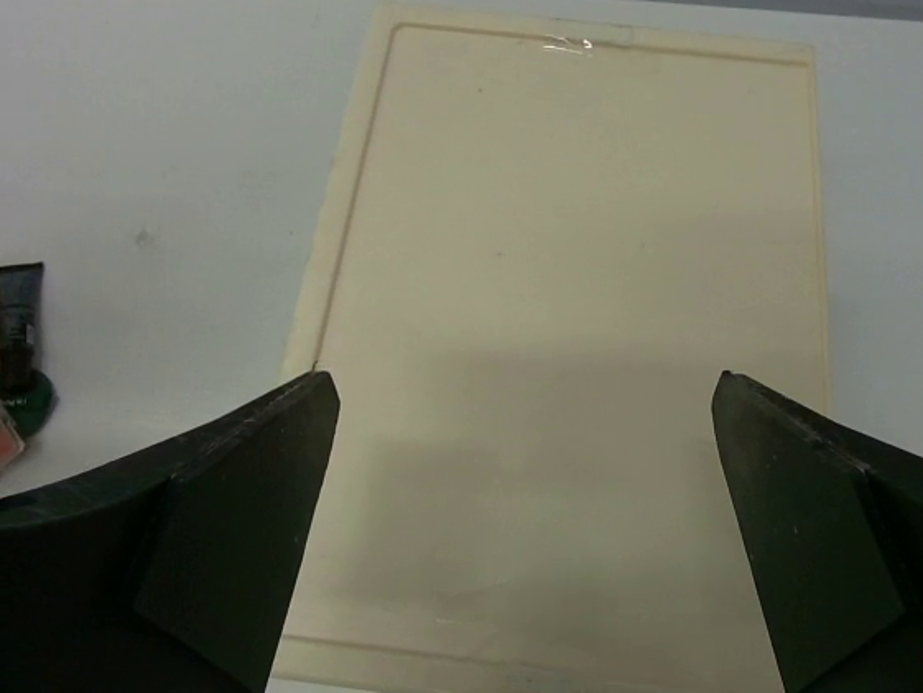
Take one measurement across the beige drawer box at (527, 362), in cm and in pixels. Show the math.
True span ≈ 16.4 cm
Edge pixels: (290, 340), (828, 390)
Span in the image = √((828 - 290)² + (390 - 340)²) = 540 px
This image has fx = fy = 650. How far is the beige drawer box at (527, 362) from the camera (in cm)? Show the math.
Distance = focal length × true span / span in the image = 650 × 16.4 / 540 = 19.7 cm
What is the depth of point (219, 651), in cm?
9.4
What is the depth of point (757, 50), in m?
0.24
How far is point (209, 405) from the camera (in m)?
0.43
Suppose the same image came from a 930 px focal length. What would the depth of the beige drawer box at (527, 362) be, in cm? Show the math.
Distance = focal length × true span / span in the image = 930 × 16.4 / 540 = 28.2 cm
